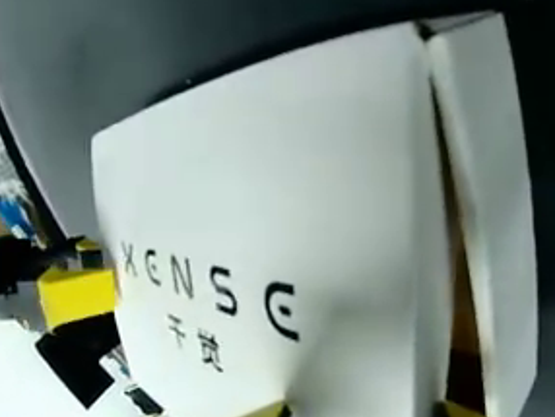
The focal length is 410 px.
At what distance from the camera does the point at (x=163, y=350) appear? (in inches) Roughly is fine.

7 in

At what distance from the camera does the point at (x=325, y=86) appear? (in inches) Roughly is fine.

3 in

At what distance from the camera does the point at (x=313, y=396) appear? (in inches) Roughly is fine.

4 in

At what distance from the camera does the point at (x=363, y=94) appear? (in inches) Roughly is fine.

3 in

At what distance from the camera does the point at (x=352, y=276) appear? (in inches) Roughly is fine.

4 in

